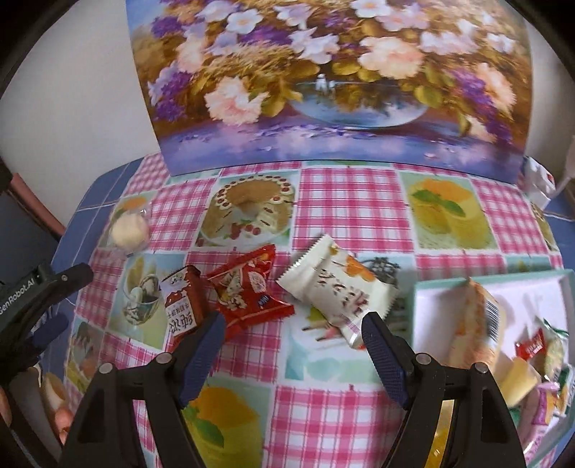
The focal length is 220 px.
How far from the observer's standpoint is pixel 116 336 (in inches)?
8.07

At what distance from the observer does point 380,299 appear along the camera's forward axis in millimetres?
165

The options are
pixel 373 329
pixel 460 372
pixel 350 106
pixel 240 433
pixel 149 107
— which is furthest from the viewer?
pixel 149 107

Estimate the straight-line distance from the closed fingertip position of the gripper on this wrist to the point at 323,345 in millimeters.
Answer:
65

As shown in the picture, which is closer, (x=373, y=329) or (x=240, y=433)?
(x=373, y=329)

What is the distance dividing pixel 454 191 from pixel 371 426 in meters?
0.282

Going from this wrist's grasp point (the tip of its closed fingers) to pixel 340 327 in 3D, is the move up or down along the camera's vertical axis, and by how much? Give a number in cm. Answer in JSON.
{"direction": "down", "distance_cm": 2.1}

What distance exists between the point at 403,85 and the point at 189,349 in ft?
1.019

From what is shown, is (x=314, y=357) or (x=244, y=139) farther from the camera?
(x=244, y=139)

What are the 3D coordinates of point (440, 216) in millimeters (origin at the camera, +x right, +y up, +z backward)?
(172, 43, -210)

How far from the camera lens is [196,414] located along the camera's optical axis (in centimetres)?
15.4

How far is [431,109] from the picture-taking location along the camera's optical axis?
0.189 m

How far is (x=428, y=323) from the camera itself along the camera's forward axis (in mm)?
159

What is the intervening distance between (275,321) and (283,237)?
87mm

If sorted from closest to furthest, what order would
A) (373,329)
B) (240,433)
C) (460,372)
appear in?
(460,372) → (373,329) → (240,433)

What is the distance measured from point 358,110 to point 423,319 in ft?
0.788

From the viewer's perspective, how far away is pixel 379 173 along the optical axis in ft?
0.833

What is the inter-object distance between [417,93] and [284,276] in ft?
0.870

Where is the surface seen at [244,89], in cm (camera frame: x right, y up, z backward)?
(-5.8, 20.8, -21.8)

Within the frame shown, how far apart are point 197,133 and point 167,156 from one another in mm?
80

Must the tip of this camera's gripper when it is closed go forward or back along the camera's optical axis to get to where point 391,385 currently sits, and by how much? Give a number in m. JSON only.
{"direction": "back", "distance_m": 0.065}

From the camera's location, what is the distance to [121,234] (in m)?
0.239

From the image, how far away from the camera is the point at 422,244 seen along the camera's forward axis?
19.8 cm

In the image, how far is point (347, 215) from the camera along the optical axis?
9.07 inches

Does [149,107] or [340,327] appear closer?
[340,327]

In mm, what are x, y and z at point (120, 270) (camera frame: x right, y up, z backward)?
(-252, -26, -255)

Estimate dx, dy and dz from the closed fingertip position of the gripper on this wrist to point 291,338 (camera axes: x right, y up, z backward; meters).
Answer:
(-0.001, -0.036, -0.051)
